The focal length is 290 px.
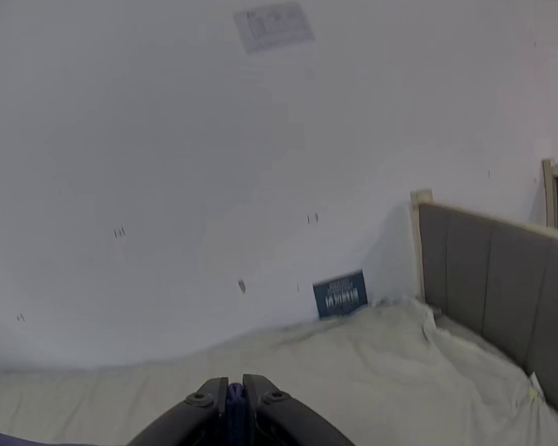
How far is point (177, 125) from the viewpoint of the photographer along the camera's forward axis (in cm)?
79.8

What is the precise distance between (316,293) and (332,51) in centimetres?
79.2

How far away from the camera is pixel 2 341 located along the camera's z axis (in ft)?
2.508

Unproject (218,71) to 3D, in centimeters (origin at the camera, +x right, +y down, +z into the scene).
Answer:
(-17.0, -46.5, 79.6)

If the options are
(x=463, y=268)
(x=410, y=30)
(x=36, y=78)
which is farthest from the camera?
(x=410, y=30)

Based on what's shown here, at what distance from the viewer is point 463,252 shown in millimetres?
523

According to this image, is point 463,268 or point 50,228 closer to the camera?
point 463,268

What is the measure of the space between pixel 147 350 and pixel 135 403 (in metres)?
0.247

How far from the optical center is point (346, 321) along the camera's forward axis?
0.845m

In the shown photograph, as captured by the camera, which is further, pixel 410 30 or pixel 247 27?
pixel 410 30

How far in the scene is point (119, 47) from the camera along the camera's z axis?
73.0cm

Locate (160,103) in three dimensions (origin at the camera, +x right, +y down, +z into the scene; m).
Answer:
(-0.344, -0.368, 0.781)

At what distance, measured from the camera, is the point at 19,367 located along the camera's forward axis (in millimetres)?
787

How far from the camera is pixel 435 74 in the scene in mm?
899

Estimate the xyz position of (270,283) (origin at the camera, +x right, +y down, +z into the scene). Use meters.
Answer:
(-0.025, 0.189, 0.901)

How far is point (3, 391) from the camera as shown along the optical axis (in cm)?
69.2

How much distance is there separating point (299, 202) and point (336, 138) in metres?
0.230

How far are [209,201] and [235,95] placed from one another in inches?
13.08

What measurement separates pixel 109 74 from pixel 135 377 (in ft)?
3.263

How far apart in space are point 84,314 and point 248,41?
41.80 inches

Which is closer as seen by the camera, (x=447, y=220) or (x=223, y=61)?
(x=447, y=220)

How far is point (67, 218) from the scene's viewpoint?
0.772m

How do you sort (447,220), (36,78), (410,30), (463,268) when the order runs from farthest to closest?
(410,30) → (36,78) → (447,220) → (463,268)
